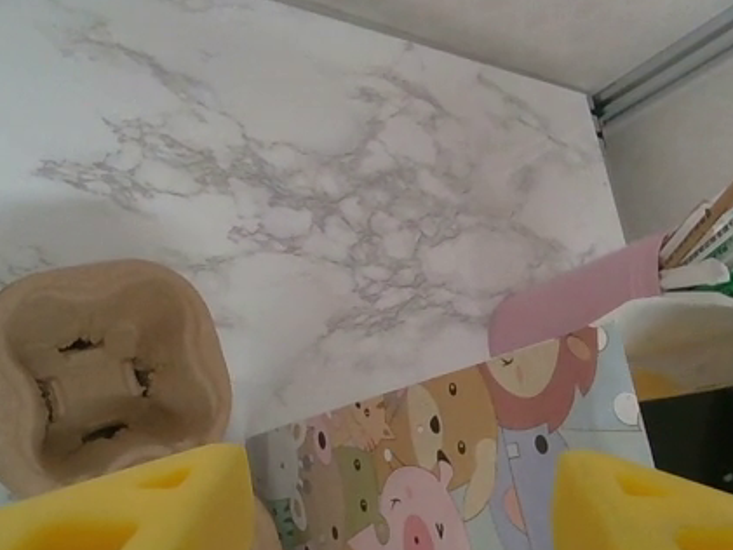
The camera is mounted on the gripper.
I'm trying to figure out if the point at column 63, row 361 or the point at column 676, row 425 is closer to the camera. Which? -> That's the point at column 676, row 425.
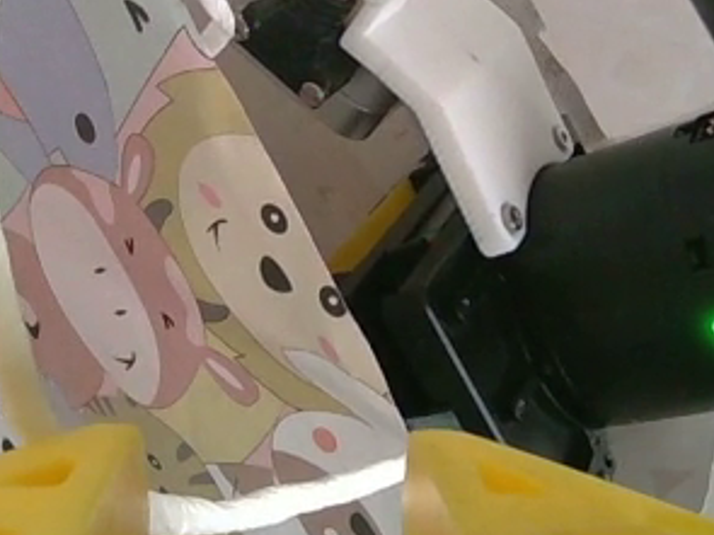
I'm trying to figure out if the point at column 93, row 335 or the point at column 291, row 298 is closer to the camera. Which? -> That's the point at column 291, row 298.
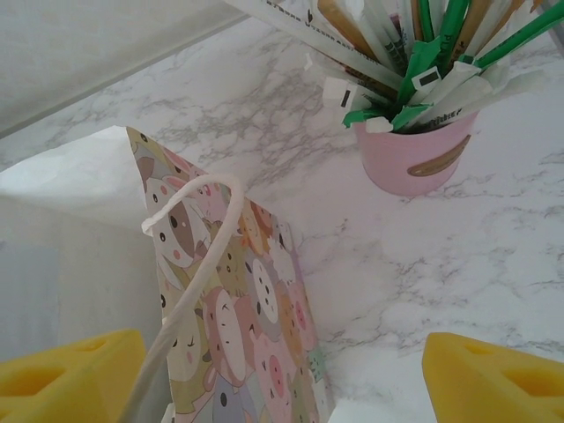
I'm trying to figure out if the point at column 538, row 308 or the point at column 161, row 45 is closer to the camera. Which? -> That's the point at column 538, row 308.
